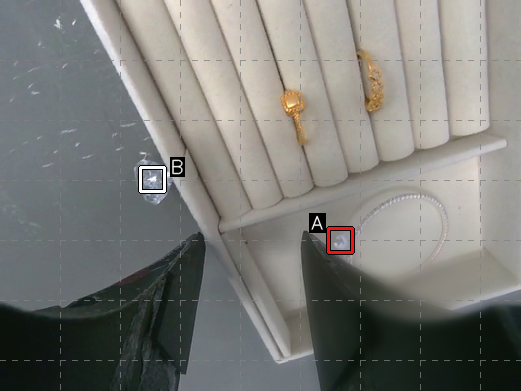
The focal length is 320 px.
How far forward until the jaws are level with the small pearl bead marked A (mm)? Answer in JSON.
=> {"value_mm": 7}
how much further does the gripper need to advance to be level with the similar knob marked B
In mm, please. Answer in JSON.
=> {"value_mm": 15}
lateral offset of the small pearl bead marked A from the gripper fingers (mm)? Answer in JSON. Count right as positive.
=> {"right_mm": 44}
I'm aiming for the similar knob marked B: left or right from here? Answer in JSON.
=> {"value": "left"}
